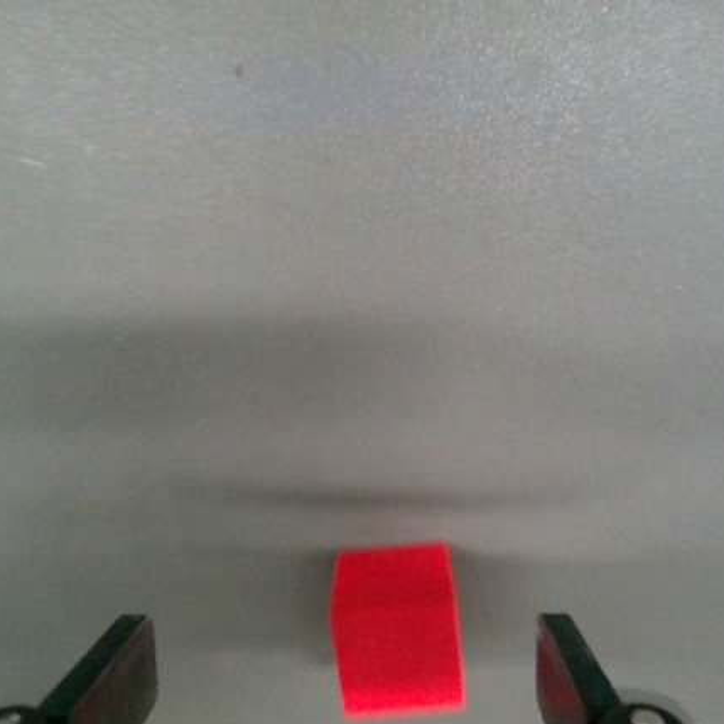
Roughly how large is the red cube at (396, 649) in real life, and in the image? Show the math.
Actual span ≈ 4.9 cm
Endpoints: (387, 546), (403, 714)
Apparent span = √((403 - 387)² + (714 - 546)²) = 169 px
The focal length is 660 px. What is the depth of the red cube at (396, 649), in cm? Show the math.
Depth = focal length · actual span / apparent span = 660 · 4.9 / 169 = 19.1 cm
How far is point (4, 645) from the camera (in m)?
0.218
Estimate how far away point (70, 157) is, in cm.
17.7
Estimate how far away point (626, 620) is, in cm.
21.6
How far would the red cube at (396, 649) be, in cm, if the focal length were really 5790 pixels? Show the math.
Depth = focal length · actual span / apparent span = 5790 · 4.9 / 169 = 167.9 cm
